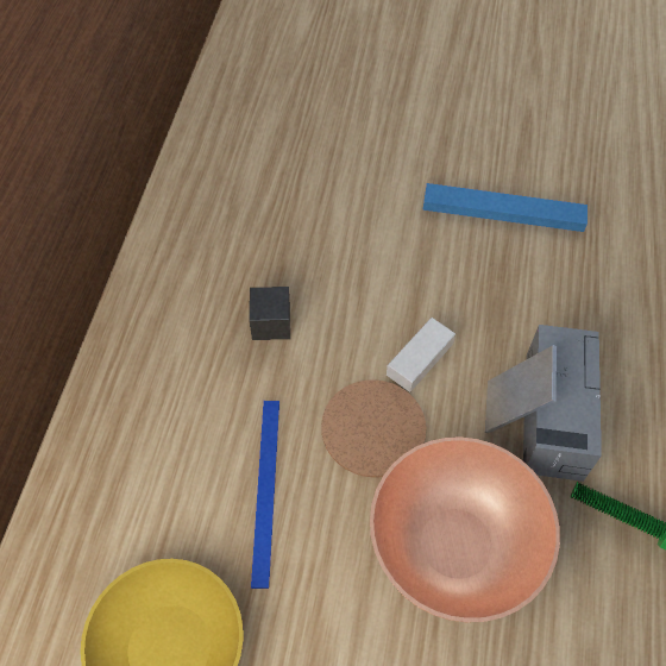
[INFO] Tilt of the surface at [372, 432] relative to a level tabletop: 0°
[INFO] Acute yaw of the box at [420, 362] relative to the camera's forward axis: 39°
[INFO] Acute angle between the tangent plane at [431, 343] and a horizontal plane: 0°
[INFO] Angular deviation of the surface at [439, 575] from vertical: 84°
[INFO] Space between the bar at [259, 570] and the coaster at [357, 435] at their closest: 38 mm
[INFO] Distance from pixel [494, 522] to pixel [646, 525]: 122 mm
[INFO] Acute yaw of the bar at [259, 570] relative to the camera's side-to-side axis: 89°
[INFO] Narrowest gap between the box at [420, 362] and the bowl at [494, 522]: 76 mm
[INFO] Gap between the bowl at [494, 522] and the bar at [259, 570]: 89 mm
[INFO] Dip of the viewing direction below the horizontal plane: 59°
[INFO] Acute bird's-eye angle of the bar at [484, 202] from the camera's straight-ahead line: 81°
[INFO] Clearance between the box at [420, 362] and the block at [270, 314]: 97 mm
